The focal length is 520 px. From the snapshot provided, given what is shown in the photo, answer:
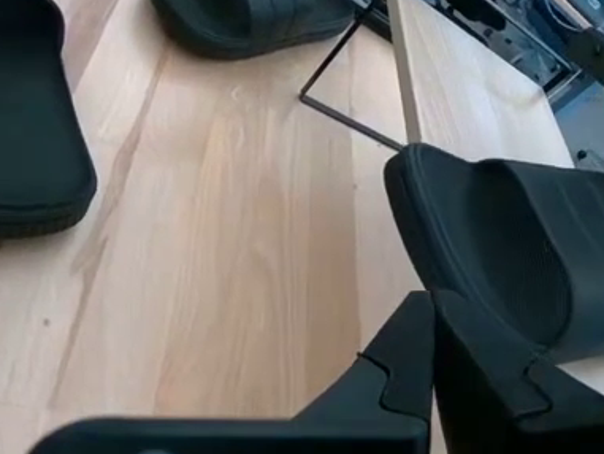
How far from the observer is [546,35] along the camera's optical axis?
2733mm

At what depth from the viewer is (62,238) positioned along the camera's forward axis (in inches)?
12.14

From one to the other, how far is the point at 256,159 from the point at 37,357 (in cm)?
21.4

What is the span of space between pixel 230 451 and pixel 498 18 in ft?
9.835

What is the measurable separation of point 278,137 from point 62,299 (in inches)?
8.85

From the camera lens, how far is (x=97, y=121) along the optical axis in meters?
0.362

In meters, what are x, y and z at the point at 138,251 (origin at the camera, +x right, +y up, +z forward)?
(-0.097, -0.015, 0.328)

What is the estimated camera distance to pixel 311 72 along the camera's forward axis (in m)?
0.534

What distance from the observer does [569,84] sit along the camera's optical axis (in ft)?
8.685

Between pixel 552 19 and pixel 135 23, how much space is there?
2.850 m

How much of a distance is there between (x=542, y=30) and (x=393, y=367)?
3218mm

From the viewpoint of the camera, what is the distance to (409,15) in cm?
39.1

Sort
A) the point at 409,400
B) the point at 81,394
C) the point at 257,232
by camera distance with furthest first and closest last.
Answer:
the point at 257,232 → the point at 81,394 → the point at 409,400

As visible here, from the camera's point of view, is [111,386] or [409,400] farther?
[111,386]

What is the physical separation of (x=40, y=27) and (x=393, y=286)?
1.005 feet

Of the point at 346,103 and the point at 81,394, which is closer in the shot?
the point at 81,394

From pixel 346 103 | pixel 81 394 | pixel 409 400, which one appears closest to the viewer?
pixel 409 400

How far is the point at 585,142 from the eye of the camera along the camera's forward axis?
127.87 inches

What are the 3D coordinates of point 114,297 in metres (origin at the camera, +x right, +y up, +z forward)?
(-0.103, -0.039, 0.306)

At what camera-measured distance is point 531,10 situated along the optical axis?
2790mm

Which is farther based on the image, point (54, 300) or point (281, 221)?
point (281, 221)

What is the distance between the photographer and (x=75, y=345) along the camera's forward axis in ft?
0.928

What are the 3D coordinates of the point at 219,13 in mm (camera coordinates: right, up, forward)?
(-69, 184, 456)
